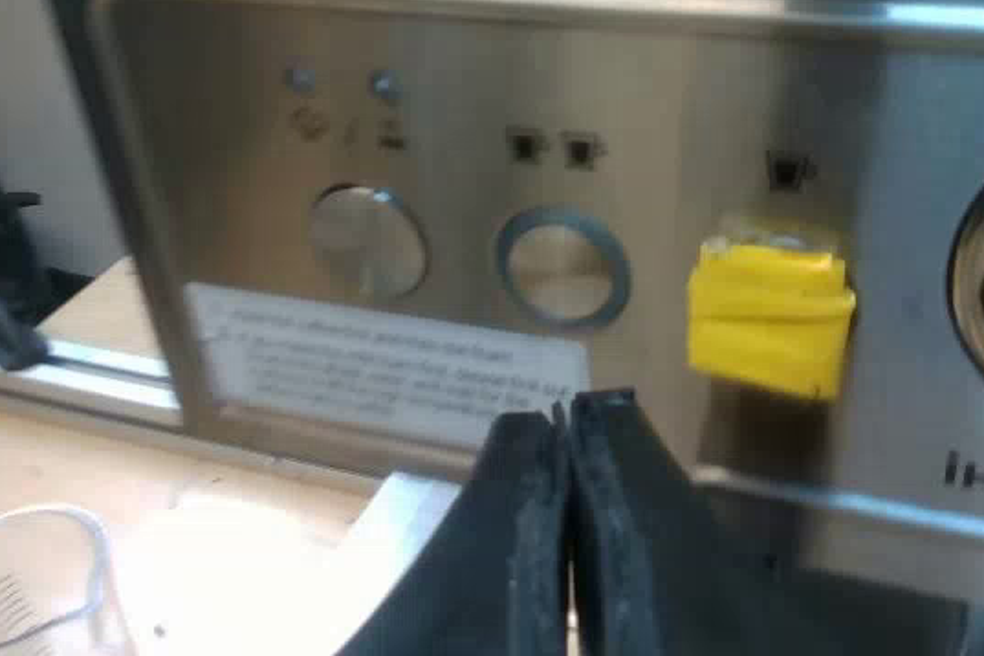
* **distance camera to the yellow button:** 5.8 in.
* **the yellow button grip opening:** 0.8 in.
